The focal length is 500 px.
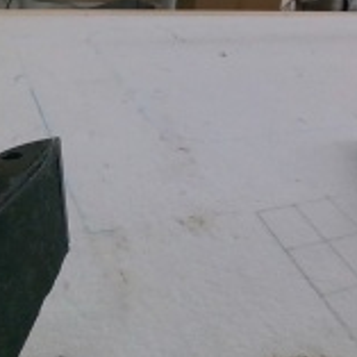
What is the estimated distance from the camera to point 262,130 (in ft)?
0.897

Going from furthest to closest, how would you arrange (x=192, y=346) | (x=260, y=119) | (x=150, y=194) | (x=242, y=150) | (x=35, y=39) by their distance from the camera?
(x=35, y=39) → (x=260, y=119) → (x=242, y=150) → (x=150, y=194) → (x=192, y=346)

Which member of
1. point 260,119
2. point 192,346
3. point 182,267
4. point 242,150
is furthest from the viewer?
point 260,119

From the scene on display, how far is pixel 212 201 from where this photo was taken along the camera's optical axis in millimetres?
216

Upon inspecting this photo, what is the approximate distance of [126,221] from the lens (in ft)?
0.653

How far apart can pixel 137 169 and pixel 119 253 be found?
2.19 inches

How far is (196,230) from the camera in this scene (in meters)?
0.198

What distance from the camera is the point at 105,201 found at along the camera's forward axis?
0.207 meters

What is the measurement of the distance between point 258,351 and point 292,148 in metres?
0.131

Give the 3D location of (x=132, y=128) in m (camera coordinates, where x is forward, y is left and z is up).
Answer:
(0.259, 0.024, 0.026)

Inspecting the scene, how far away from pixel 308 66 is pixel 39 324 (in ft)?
0.928

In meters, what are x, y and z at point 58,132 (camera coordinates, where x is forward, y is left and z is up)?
(0.248, 0.060, 0.023)

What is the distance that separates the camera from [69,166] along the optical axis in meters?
0.225

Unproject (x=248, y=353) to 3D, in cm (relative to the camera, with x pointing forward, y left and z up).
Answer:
(15.5, -2.2, -5.4)

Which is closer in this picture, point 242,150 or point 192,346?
point 192,346

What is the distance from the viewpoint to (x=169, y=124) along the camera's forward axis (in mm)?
268

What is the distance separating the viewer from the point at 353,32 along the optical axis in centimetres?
45.5

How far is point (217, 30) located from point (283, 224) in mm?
249

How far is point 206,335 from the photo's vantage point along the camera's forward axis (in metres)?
0.159

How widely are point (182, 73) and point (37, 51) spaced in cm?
9.9

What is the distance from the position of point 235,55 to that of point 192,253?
0.714ft

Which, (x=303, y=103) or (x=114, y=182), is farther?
(x=303, y=103)

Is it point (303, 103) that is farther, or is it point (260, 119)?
point (303, 103)
